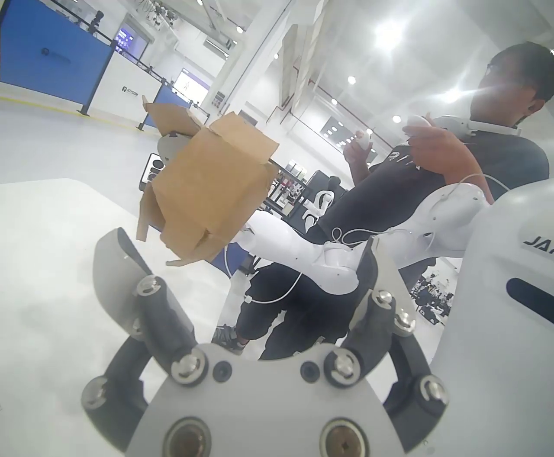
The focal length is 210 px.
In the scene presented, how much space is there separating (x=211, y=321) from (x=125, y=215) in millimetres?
426

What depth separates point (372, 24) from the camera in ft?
14.04

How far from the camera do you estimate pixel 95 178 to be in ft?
6.27

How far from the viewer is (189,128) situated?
24.8 centimetres

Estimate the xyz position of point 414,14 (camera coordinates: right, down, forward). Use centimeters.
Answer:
(284.2, -417.8, 357.9)

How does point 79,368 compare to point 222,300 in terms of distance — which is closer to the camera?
point 79,368

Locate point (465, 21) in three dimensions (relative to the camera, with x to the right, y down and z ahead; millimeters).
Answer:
(3477, -3658, 3075)

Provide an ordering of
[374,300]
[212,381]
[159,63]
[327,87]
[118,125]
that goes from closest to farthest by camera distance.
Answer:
[212,381] → [374,300] → [118,125] → [159,63] → [327,87]

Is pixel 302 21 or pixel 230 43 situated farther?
pixel 230 43

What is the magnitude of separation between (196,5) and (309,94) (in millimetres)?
4052

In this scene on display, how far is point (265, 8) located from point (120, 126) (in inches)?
174.68

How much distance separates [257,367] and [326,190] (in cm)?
366.9

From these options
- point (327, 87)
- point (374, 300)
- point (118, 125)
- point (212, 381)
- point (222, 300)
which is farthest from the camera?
point (327, 87)

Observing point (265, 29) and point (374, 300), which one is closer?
point (374, 300)

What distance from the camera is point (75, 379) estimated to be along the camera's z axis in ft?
0.83

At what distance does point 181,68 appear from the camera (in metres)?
5.56

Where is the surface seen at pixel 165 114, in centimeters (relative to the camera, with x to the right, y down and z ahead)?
(-11.9, -13.1, 23.1)

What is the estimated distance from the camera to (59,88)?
2.42 meters

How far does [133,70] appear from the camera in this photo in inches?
126.68

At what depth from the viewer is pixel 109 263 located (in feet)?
0.26

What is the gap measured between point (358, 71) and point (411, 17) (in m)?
1.88

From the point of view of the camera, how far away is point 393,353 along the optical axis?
7.6 centimetres

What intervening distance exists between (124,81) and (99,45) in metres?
0.72
